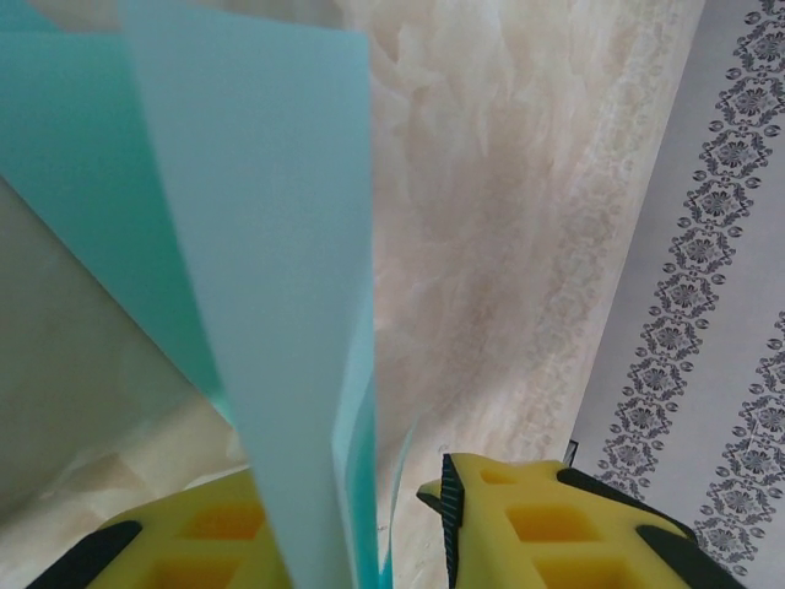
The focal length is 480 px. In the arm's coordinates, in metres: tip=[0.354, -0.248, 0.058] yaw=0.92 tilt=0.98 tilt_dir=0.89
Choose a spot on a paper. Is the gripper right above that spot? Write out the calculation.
Paper: at (75, 147)
Spot straight below the gripper: (242, 397)
Offset right in the picture ≈ -0.022 m
Offset up in the picture ≈ 0.061 m
Picture right, in the arm's axes = (cos(yaw), sin(yaw)) = (cos(0.92), sin(0.92)) = (0.606, 0.796)
Picture up, in the arm's axes = (-sin(yaw), cos(yaw)) = (-0.796, 0.606)
Move = offset right × picture right + offset up × picture up = -0.022 × (0.606, 0.796) + 0.061 × (-0.796, 0.606) = (-0.062, 0.019) m
New position = tip + move = (0.354, -0.248) + (-0.062, 0.019) = (0.292, -0.229) m
Distance to move = √((-0.062)² + 0.019²) = 0.065 m
Lined up (within 0.02 m)? 0.065 ≥ 0.02, so no
